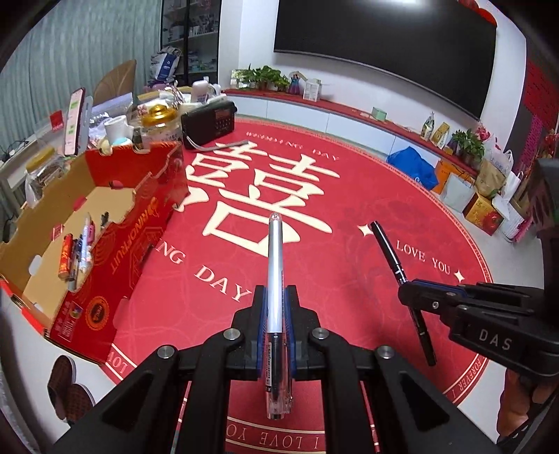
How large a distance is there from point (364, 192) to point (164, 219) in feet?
1.13

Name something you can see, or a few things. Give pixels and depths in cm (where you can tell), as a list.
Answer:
- low white cabinet (332, 115): 145.4 cm
- black radio (210, 122): 44.0 cm
- gold-lidded jar (159, 122): 37.8 cm
- round red rug (349, 244): 28.3 cm
- clear-barrelled gel pen (276, 279)
- open red cardboard fruit box (140, 217): 20.5 cm

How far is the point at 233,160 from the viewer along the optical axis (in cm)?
41.1

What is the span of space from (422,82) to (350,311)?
1.87 metres

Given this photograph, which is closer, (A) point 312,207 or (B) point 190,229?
(B) point 190,229

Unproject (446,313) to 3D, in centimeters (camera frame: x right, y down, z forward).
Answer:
(10.6, 4.6, 9.4)

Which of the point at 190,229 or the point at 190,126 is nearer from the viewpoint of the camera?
the point at 190,229

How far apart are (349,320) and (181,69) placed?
2.63 m

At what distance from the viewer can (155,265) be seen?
233mm

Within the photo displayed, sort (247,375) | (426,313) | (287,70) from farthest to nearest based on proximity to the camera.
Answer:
1. (287,70)
2. (426,313)
3. (247,375)

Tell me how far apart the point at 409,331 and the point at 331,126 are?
169.7cm

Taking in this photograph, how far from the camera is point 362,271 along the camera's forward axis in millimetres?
253

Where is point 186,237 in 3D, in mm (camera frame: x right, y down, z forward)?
(-116, -1, 268)

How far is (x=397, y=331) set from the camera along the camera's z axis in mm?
200

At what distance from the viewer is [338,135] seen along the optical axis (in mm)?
1555

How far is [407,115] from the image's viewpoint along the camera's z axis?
136.2 centimetres

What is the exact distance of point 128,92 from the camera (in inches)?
41.79

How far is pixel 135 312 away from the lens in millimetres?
189
